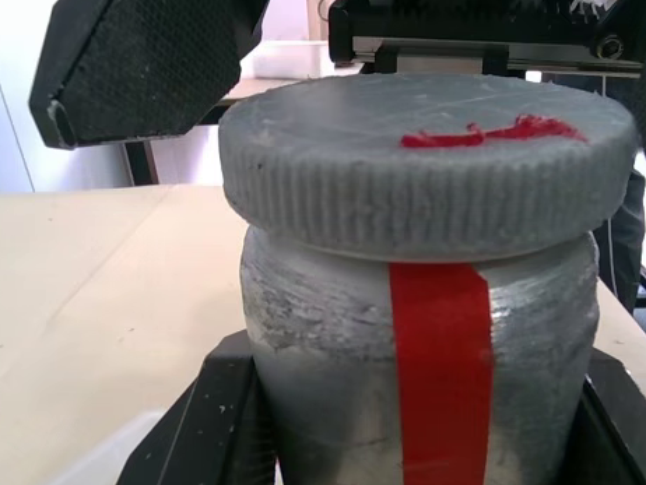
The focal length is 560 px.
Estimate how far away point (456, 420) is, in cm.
6.0
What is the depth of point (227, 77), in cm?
8.9
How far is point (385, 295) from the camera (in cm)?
5.7
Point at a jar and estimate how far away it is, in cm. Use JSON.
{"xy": [422, 429], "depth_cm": 6.1}
